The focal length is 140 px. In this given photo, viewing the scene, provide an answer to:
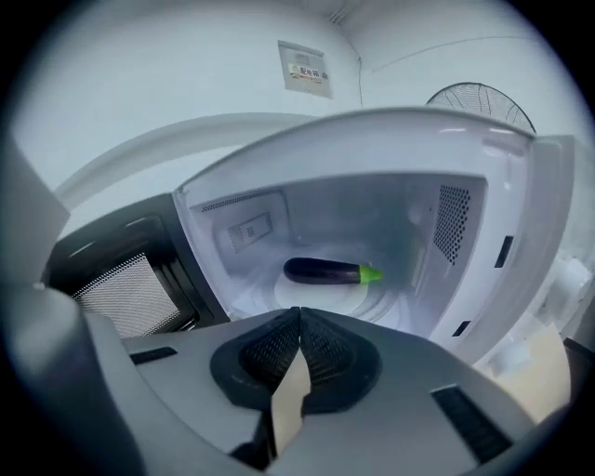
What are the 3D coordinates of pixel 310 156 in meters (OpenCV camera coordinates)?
(0.006, -0.048, 0.074)

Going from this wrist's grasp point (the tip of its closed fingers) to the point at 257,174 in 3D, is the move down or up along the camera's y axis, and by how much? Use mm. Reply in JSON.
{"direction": "up", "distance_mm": 100}

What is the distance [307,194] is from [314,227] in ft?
0.312

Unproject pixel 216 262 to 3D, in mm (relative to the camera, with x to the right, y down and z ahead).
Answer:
(-138, 39, 209)

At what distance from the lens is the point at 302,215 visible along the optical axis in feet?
1.313

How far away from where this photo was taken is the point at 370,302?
19.6 cm

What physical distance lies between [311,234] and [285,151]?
1.128 ft

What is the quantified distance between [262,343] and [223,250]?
207 mm

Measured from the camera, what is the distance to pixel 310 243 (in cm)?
41.8

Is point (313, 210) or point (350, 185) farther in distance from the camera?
point (313, 210)

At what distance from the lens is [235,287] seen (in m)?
0.245

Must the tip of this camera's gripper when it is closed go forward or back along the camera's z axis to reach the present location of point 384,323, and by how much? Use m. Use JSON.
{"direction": "forward", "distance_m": 0.052}

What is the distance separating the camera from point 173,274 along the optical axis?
15.9 cm

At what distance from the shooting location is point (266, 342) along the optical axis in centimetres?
6.5

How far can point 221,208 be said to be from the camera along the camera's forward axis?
0.214 meters

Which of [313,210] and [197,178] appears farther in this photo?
[313,210]

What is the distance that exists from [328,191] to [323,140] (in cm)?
28.5

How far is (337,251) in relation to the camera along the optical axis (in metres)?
0.348

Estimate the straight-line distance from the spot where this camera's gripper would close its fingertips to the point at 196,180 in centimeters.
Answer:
16.1

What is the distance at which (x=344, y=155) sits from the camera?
0.220 ft

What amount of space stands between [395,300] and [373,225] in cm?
19.8

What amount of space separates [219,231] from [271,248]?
0.538 ft

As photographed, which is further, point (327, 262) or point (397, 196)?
point (397, 196)

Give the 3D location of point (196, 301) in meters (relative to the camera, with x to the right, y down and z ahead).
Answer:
(-0.169, 0.102, 0.187)

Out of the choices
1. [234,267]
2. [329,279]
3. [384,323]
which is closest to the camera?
[384,323]

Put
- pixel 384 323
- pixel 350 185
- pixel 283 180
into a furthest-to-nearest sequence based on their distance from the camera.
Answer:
pixel 350 185 → pixel 384 323 → pixel 283 180

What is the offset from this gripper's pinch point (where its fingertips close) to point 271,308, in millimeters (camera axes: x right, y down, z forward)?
(-43, 64, 116)
